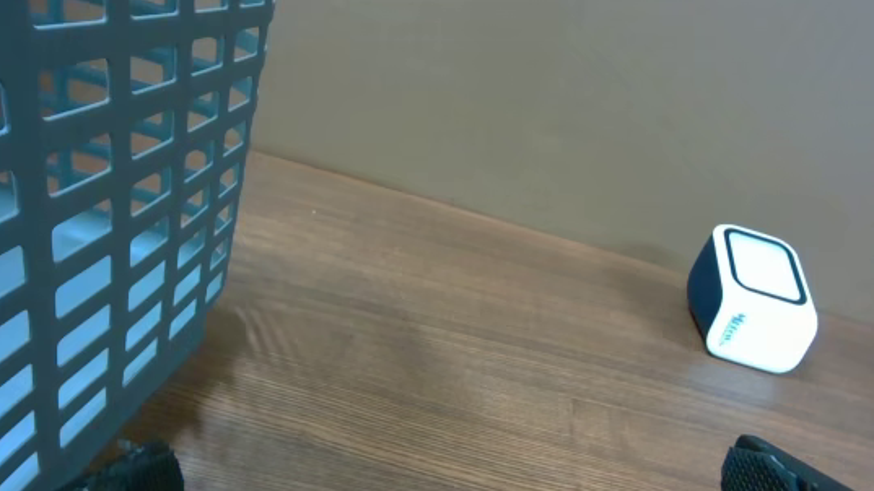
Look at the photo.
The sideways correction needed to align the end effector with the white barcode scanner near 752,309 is 256 millimetres right.
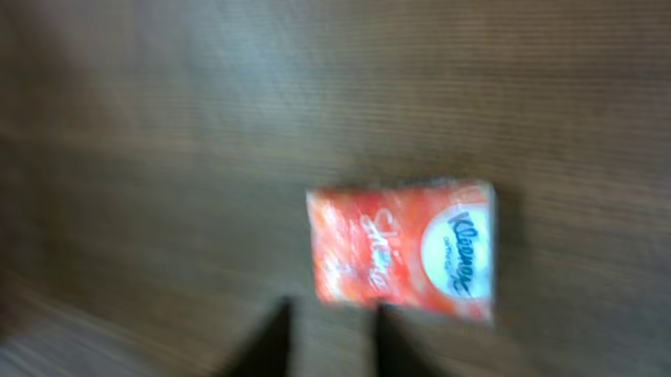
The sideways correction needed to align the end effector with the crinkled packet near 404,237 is 28 millimetres right.
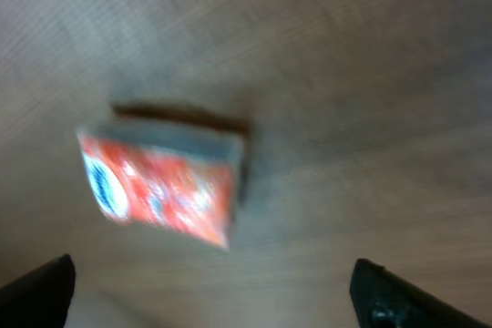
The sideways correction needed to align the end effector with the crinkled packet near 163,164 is 20 millimetres left.
